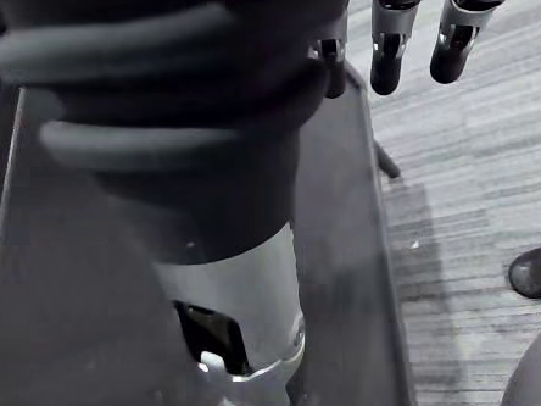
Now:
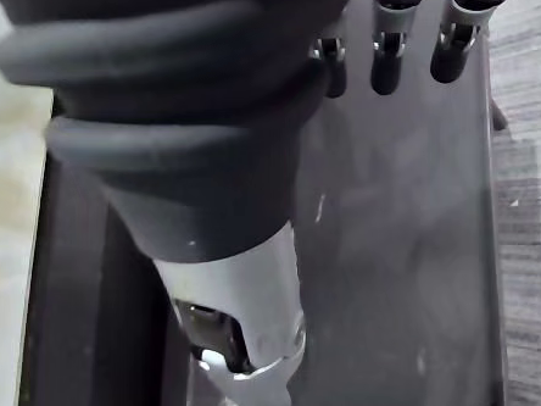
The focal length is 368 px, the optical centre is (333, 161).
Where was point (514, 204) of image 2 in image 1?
[415, 245]
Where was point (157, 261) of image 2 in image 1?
on the gripper
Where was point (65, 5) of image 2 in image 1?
on the gripper
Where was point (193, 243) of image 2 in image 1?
on the gripper
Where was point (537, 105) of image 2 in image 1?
[423, 154]
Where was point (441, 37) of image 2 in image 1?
on the gripper
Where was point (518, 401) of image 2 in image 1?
out of view
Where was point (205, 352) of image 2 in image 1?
on the gripper
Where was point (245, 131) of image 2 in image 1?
on the gripper
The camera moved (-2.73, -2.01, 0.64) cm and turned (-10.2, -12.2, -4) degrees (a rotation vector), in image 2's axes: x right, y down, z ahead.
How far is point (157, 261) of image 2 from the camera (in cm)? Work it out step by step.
In image 1: it moves with the camera, so can't triangulate
Depth by eye ≈ 6.0 cm
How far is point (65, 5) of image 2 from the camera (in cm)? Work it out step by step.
In image 1: it moves with the camera, so can't triangulate
Depth by eye ≈ 4.0 cm
